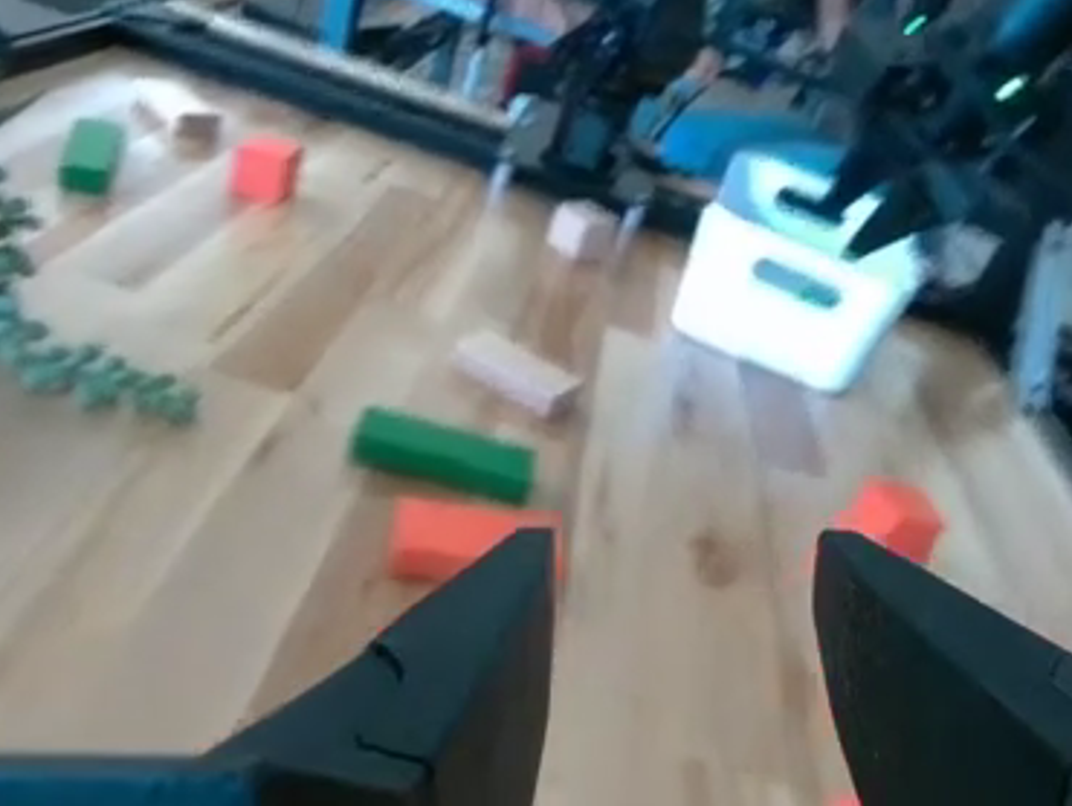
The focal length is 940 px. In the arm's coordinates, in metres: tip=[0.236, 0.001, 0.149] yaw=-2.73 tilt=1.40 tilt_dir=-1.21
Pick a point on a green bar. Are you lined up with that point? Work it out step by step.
Green bar: pixel (412, 447)
Going straight down, the gripper lands: below the image
Error right in the image ≈ -0.049 m
Error up in the image ≈ 0.240 m
Image right, in the arm's axes = (cos(yaw), sin(yaw)) = (cos(-2.73), sin(-2.73)) = (-0.916, -0.400)
Image up, in the arm's axes = (-sin(yaw), cos(yaw)) = (0.400, -0.916)
Move = error right × image right + error up × image up = -0.049 × (-0.916, -0.400) + 0.240 × (0.400, -0.916) = (0.141, -0.200) m
New position = tip + move = (0.236, 0.001) + (0.141, -0.200) = (0.377, -0.199) m
Length of the move = √(0.141² + (-0.200)²) = 0.245 m
Lined up (within 0.02 m)? 0.245 ≥ 0.02, so no
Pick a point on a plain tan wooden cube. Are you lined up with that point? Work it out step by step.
Plain tan wooden cube: pixel (528, 378)
Going straight down, the gripper lands: below the image
Error right in the image ≈ -0.008 m
Error up in the image ≈ 0.321 m
Image right, in the arm's axes = (cos(yaw), sin(yaw)) = (cos(-2.73), sin(-2.73)) = (-0.916, -0.400)
Image up, in the arm's axes = (-sin(yaw), cos(yaw)) = (0.400, -0.916)
Move = error right × image right + error up × image up = -0.008 × (-0.916, -0.400) + 0.321 × (0.400, -0.916) = (0.136, -0.291) m
New position = tip + move = (0.236, 0.001) + (0.136, -0.291) = (0.372, -0.290) m
Length of the move = √(0.136² + (-0.291)²) = 0.321 m
Lined up (within 0.02 m)? 0.321 ≥ 0.02, so no
